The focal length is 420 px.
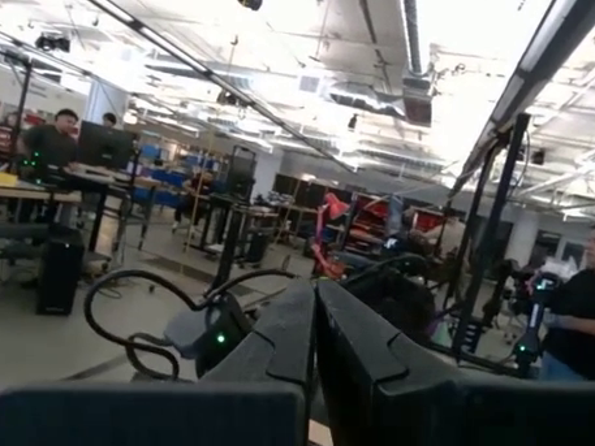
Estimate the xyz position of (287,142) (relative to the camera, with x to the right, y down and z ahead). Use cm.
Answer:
(-15.3, -112.2, 589.1)

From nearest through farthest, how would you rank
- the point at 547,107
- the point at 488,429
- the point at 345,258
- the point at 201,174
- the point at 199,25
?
1. the point at 488,429
2. the point at 345,258
3. the point at 547,107
4. the point at 199,25
5. the point at 201,174

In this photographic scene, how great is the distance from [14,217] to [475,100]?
488.2cm

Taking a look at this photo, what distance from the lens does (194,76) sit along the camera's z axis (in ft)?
19.024

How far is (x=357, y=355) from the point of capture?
69 mm

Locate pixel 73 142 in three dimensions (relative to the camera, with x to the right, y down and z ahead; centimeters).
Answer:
(-213.7, -76.9, 391.3)

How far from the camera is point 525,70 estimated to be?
2.496m

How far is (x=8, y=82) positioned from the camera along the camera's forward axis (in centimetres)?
431.1

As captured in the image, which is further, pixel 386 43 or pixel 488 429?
pixel 386 43

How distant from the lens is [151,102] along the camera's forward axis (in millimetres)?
5835

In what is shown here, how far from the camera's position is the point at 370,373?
6.4 cm

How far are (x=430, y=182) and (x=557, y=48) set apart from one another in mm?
3452

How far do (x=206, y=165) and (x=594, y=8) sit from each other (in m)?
4.666

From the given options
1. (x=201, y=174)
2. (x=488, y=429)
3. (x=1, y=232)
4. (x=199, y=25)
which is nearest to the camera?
(x=488, y=429)

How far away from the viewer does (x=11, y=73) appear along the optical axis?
4312 millimetres

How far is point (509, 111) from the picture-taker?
296.6cm

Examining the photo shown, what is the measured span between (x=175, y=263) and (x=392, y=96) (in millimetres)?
3492

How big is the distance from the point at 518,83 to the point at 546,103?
7.118 ft

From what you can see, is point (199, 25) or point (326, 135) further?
point (326, 135)

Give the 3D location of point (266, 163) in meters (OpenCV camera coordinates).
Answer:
(-0.447, -0.838, 5.925)

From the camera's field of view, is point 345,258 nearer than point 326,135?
Yes

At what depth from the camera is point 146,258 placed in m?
5.196

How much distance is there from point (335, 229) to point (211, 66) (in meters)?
4.048
